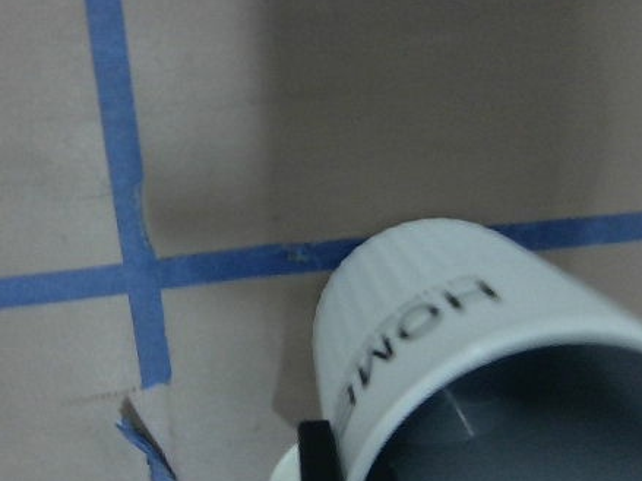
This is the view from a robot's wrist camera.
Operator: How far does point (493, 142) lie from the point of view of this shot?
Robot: 8.3 in
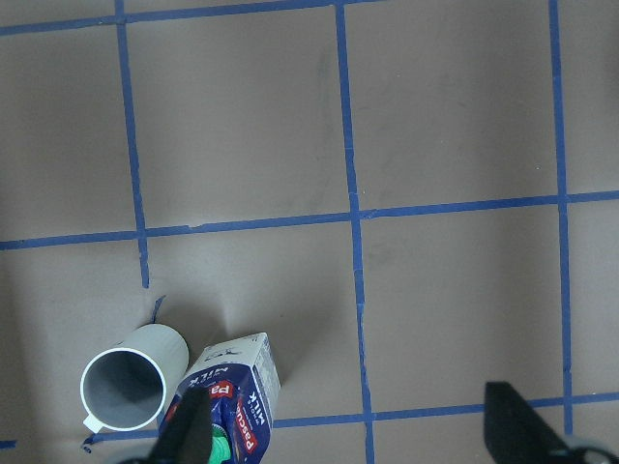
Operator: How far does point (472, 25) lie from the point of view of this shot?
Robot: 19.5 in
